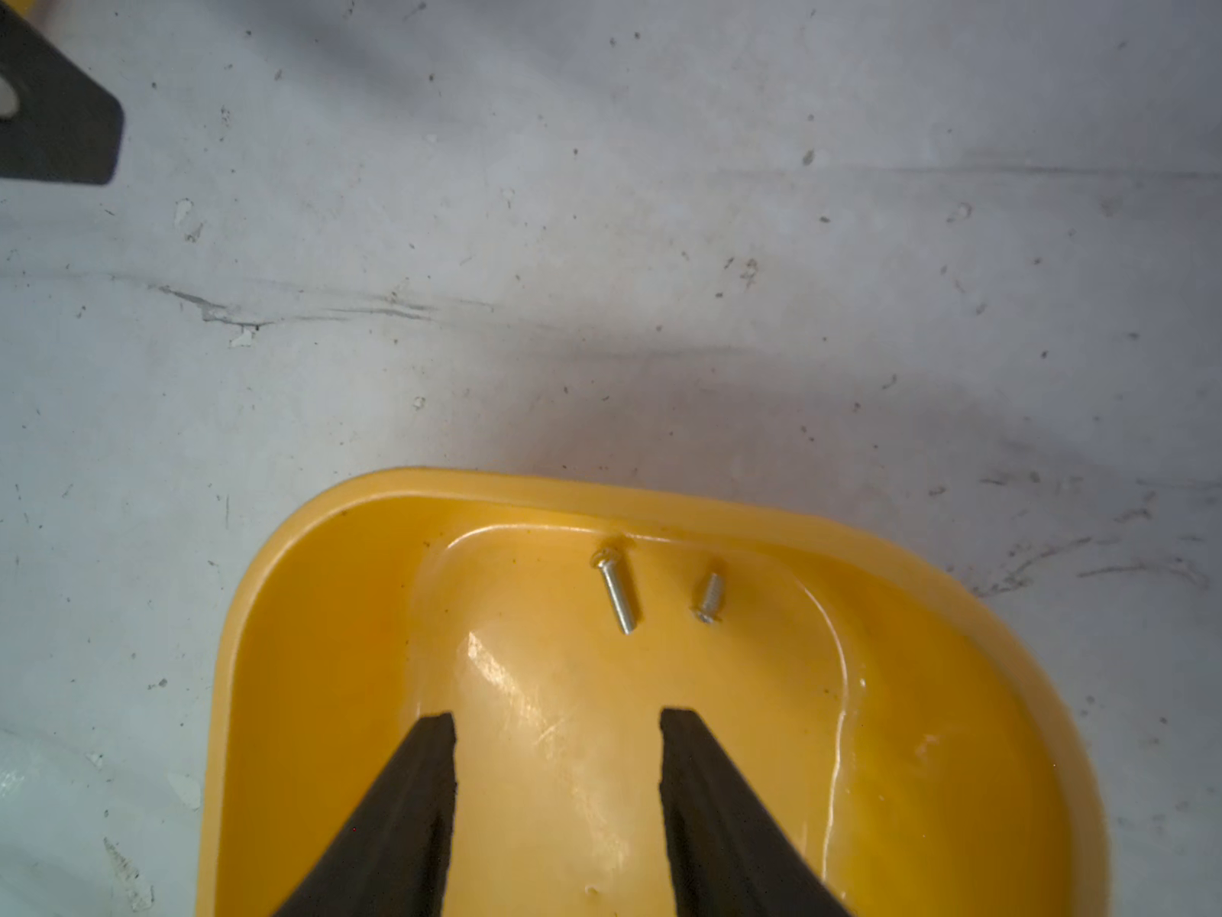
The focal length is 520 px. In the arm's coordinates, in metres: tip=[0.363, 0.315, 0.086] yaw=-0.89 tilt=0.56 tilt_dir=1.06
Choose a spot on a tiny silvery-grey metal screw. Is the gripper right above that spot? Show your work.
Tiny silvery-grey metal screw: pixel (609, 562)
Where the gripper would land: (603, 639)
Error right in the picture ≈ 0.002 m
Error up in the picture ≈ 0.023 m
Picture right, in the arm's axes = (cos(yaw), sin(yaw)) = (cos(-0.89), sin(-0.89)) = (0.629, -0.777)
Picture up, in the arm's axes = (-sin(yaw), cos(yaw)) = (0.777, 0.629)
Move = error right × picture right + error up × picture up = 0.002 × (0.629, -0.777) + 0.023 × (0.777, 0.629) = (0.019, 0.013) m
New position = tip + move = (0.363, 0.315) + (0.019, 0.013) = (0.382, 0.328) m
Length of the move = √(0.019² + 0.013²) = 0.023 m
Lined up (within 0.02 m)? 0.023 ≥ 0.02, so no
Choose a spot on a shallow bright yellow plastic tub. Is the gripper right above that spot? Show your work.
Shallow bright yellow plastic tub: pixel (420, 597)
Where the gripper would land: (603, 639)
Error right in the picture ≈ -0.061 m
Error up in the picture ≈ 0.009 m
Picture right, in the arm's axes = (cos(yaw), sin(yaw)) = (cos(-0.89), sin(-0.89)) = (0.629, -0.777)
Picture up, in the arm's axes = (-sin(yaw), cos(yaw)) = (0.777, 0.629)
Move = error right × picture right + error up × picture up = -0.061 × (0.629, -0.777) + 0.009 × (0.777, 0.629) = (-0.031, 0.053) m
New position = tip + move = (0.363, 0.315) + (-0.031, 0.053) = (0.332, 0.368) m
Length of the move = √((-0.031)² + 0.053²) = 0.061 m
Lined up (within 0.02 m)? 0.061 ≥ 0.02, so no
